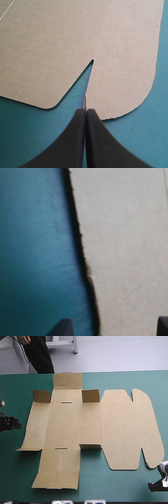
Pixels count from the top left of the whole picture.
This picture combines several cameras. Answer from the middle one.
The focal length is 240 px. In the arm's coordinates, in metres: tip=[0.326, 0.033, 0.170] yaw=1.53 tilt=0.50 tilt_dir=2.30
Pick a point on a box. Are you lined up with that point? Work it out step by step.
Box: at (154, 240)
Where the gripper would land: (75, 306)
Offset right in the image ~ 0.083 m
Offset up in the image ~ 0.059 m
Image right, in the arm's axes = (cos(yaw), sin(yaw)) = (cos(1.53), sin(1.53)) = (0.041, 0.999)
Image up, in the arm's axes = (-sin(yaw), cos(yaw)) = (-0.999, 0.041)
Move = offset right * image right + offset up * image up = 0.083 * (0.041, 0.999) + 0.059 * (-0.999, 0.041) = (-0.056, 0.085) m
New position = tip + move = (0.326, 0.033) + (-0.056, 0.085) = (0.270, 0.118) m
Length of the move = sqrt((-0.056)**2 + 0.085**2) = 0.102 m
Lined up (within 0.02 m)? 0.102 >= 0.02, so no
